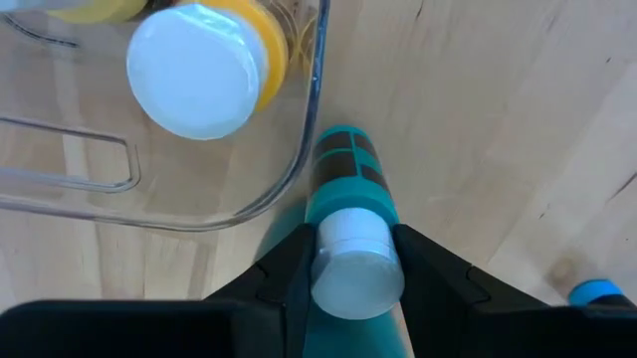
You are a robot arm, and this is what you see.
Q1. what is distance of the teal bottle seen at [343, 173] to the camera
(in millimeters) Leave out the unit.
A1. 118

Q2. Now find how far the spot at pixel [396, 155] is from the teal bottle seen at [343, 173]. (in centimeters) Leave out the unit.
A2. 7.8

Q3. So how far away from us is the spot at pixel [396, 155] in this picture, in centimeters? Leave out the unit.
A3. 18.7

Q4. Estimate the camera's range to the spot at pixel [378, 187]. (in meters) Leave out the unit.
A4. 0.113

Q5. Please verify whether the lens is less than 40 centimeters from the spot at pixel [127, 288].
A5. Yes.

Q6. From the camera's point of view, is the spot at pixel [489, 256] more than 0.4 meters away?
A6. No.

